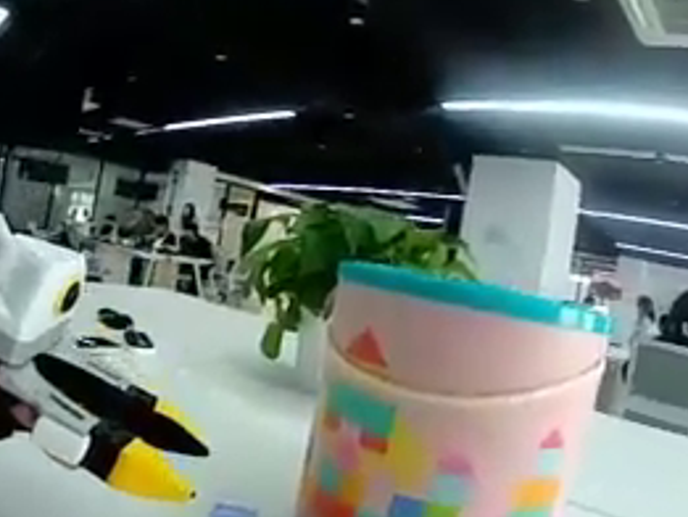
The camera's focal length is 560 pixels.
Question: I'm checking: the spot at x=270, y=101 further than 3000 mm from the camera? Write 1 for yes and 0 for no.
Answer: 1

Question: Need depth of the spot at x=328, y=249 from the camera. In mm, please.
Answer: 744 mm.

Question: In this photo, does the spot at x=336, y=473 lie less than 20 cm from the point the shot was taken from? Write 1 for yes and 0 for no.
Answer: 0

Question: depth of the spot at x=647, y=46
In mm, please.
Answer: 2858 mm.

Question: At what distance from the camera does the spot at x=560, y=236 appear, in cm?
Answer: 519.2 cm.

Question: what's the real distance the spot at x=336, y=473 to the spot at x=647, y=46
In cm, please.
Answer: 347.1 cm.

